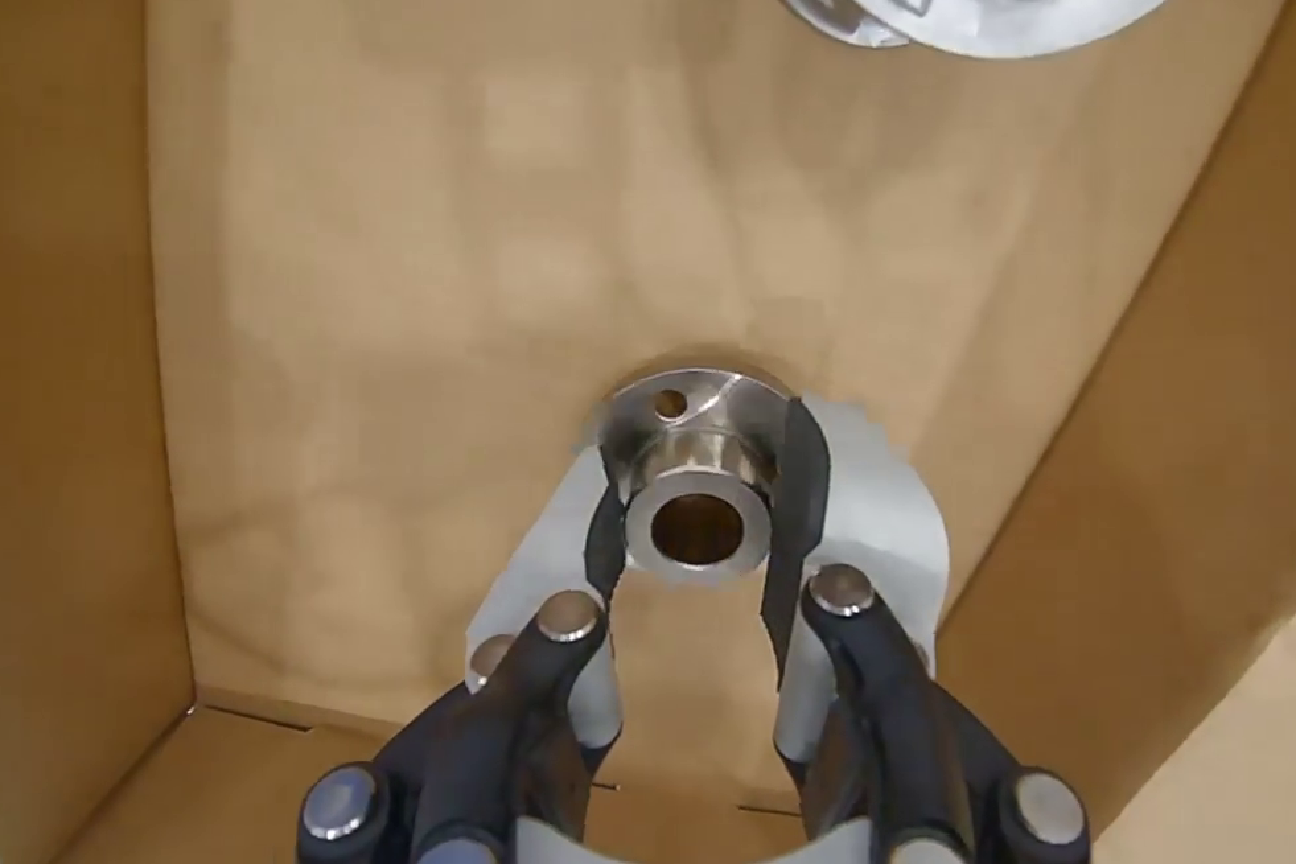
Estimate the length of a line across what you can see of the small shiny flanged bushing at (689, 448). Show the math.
True span ~ 4.3 cm
Edges: (672, 581), (700, 368)
Apparent span = sqrt((700 - 672)**2 + (581 - 368)**2) = 215 px
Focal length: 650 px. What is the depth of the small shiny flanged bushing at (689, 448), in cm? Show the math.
Distance from the camera = focal length * true span / apparent span = 650 * 4.3 / 215 = 13.0 cm
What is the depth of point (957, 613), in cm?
17.8
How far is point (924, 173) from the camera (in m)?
0.13
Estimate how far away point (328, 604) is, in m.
0.17
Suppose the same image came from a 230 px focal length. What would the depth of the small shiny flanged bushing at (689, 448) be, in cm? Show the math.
Distance from the camera = focal length * true span / apparent span = 230 * 4.3 / 215 = 4.6 cm
